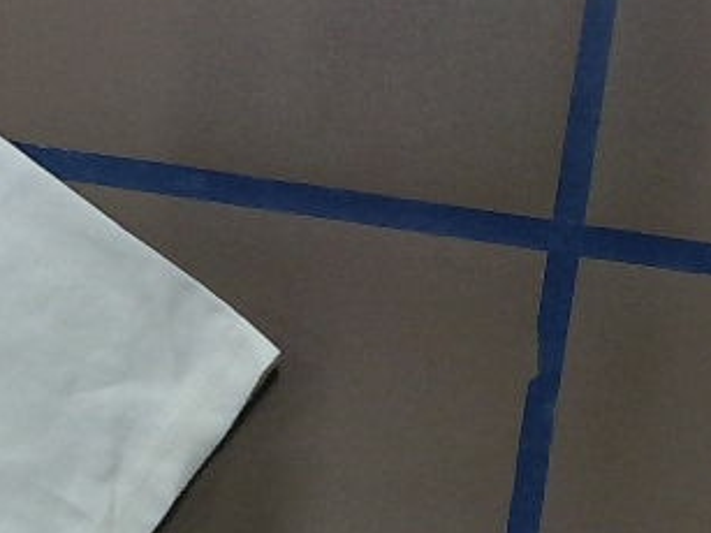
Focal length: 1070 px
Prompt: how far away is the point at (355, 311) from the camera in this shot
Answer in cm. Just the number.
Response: 34.1

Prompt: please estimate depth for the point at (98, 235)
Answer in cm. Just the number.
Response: 33.9

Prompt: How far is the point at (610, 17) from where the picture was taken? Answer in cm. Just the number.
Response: 34.0

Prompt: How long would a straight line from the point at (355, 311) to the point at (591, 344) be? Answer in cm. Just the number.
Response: 7.5

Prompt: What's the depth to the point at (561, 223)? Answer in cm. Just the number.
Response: 33.9

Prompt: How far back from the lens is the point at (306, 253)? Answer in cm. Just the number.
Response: 34.1

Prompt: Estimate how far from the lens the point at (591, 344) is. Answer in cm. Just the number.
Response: 33.9

